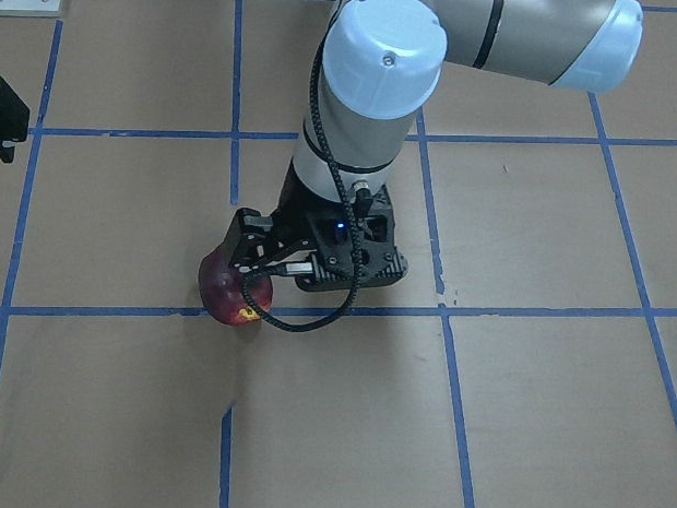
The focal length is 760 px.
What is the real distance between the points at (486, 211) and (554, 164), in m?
0.119
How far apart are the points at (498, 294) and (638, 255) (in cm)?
18.3
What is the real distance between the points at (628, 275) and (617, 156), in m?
0.167
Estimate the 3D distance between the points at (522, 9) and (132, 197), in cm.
53.0
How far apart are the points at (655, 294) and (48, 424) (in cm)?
69.1
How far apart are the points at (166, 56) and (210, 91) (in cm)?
8.6
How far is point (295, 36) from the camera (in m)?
1.055
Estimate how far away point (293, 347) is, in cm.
83.7
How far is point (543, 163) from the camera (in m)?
0.975
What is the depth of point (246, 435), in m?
0.787
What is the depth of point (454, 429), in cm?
79.9
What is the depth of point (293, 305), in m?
0.861
